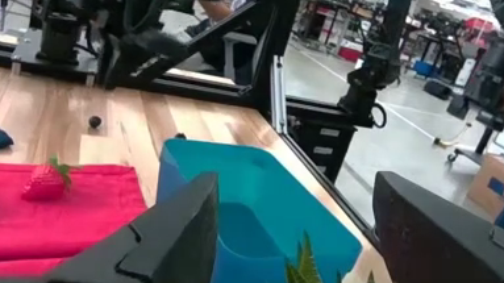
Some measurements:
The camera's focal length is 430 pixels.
How much further along its pointing direction must the tool tip go to reach the level of the red cloth @ 1,234 (metres)? Round it. Answer in JSON. -> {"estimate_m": 0.18}
Looking at the image, does the strawberry @ 48,186 sit to the right of the end effector? Answer in JSON. -> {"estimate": false}
left or right of the jaws: the red cloth @ 1,234
Answer in JSON. -> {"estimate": "left"}
